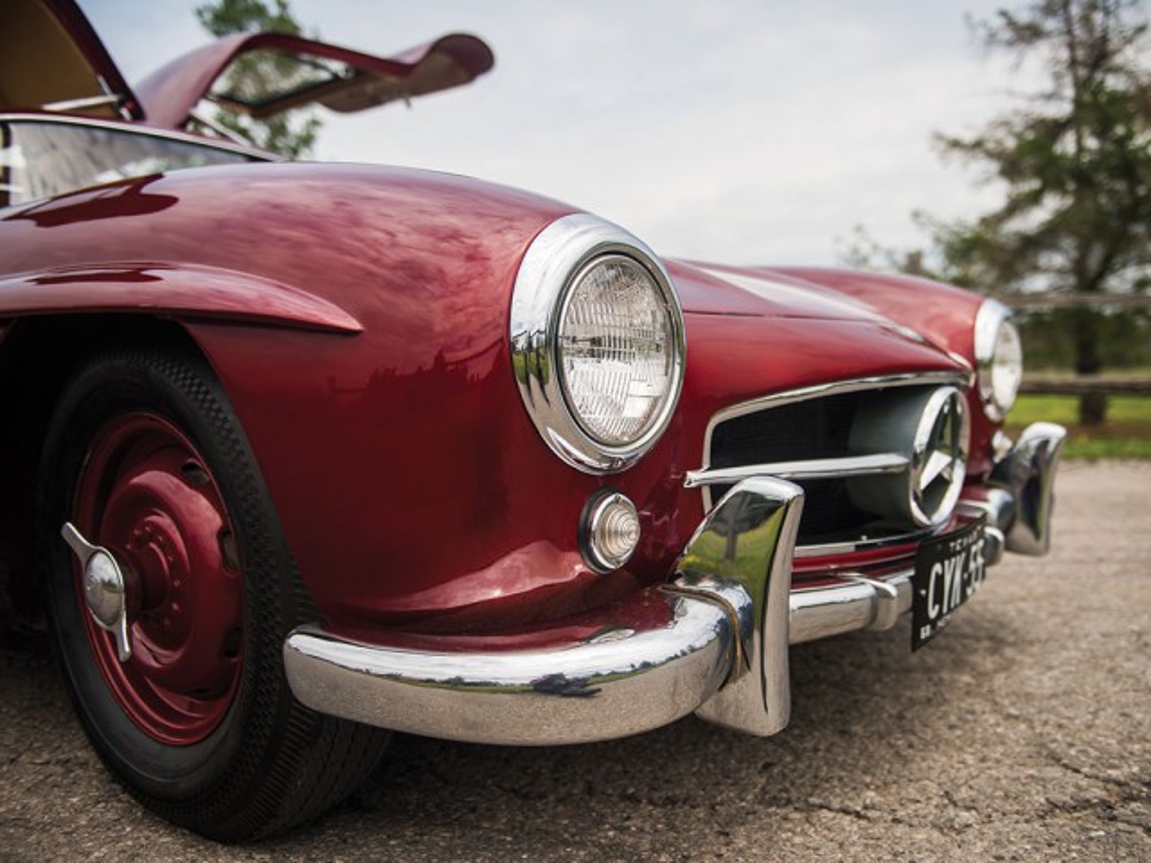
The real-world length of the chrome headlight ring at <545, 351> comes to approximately 0.27 m.
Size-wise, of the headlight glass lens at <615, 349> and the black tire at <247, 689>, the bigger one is the black tire.
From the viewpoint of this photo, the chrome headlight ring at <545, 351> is 1.54 m away.
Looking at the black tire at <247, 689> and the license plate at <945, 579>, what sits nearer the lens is the black tire.
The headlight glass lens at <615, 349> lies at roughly 1.62 m from the camera.
